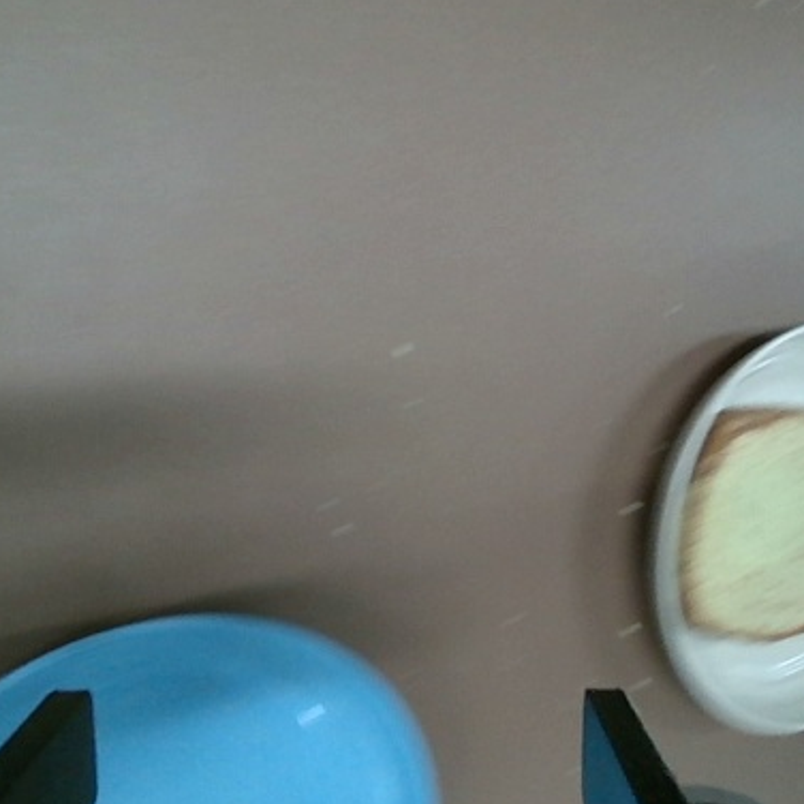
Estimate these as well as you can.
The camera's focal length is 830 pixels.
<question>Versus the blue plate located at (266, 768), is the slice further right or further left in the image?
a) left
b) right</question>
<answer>b)</answer>
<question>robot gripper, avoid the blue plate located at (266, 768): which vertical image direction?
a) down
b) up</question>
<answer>b)</answer>
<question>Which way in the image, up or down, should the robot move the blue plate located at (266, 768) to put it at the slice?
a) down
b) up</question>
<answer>b)</answer>
